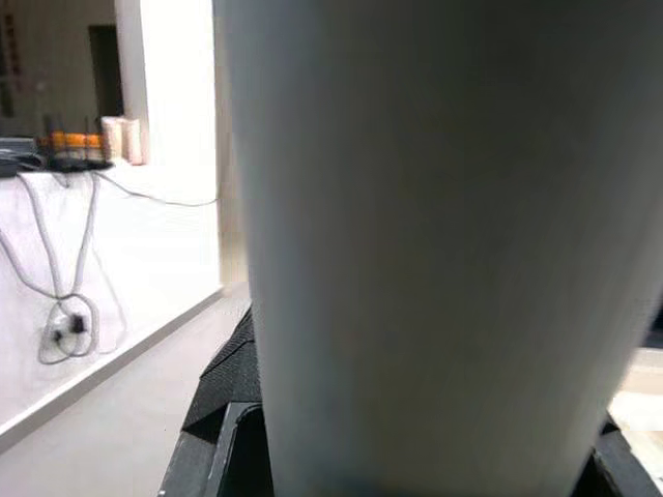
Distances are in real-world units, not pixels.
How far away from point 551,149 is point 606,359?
0.031 metres

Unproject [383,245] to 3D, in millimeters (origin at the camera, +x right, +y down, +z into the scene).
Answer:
(6, 0, 49)

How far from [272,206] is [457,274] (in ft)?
0.079

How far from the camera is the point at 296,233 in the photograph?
0.171 feet

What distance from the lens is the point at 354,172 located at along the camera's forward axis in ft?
0.153

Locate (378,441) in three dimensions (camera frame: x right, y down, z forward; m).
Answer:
(0.006, 0.028, 0.059)

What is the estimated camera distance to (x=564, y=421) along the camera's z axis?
0.057 metres

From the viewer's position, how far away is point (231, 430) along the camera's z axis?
0.205 feet

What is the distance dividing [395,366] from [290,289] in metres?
0.017

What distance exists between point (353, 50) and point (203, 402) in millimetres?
56

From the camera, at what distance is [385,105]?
44mm

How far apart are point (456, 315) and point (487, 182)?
1.6 centimetres

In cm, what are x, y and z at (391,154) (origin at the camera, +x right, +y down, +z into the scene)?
(0.6, -1.0, 4.5)

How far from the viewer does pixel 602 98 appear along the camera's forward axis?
4.2cm

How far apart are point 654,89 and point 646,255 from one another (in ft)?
0.064

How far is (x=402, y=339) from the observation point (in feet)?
0.169

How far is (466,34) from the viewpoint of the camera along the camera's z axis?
0.039 metres

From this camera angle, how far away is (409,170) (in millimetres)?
45
